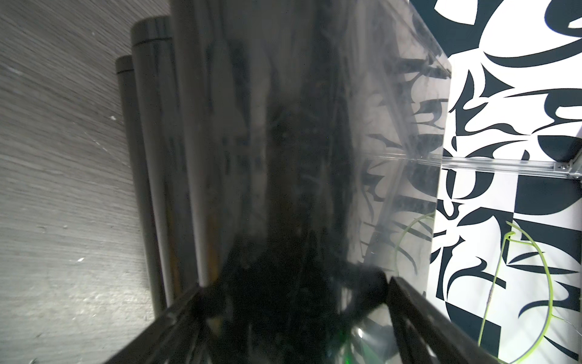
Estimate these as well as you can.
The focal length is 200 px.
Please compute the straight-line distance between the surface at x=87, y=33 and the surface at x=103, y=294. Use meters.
They're about 0.179 meters apart.
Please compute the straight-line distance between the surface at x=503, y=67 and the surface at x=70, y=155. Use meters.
They're about 0.739 meters apart.
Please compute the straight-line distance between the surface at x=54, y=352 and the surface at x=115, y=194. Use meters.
They're about 0.108 meters apart.
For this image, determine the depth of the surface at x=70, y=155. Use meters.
It's 0.139 meters away.
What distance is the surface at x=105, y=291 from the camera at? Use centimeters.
Depth: 16.0 centimeters.
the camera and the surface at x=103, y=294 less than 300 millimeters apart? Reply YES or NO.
YES
